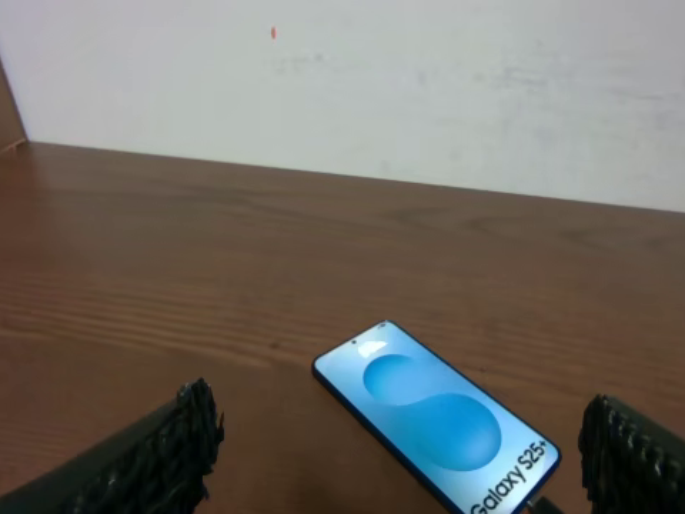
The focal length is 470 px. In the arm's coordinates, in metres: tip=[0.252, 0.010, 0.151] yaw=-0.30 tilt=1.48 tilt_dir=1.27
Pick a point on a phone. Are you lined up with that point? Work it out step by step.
Phone: pixel (477, 456)
Where the gripper would land if lowered straight down: below the image
Offset right in the image ≈ 0.058 m
Offset up in the image ≈ 0.104 m
Image right, in the arm's axes = (cos(yaw), sin(yaw)) = (cos(-0.30), sin(-0.30)) = (0.955, -0.296)
Image up, in the arm's axes = (-sin(yaw), cos(yaw)) = (0.296, 0.955)
Move = offset right × image right + offset up × image up = 0.058 × (0.955, -0.296) + 0.104 × (0.296, 0.955) = (0.086, 0.082) m
New position = tip + move = (0.252, 0.010) + (0.086, 0.082) = (0.338, 0.092) m
Distance to move = √(0.086² + 0.082²) = 0.119 m
Lined up (within 0.02 m)? 0.119 ≥ 0.02, so no
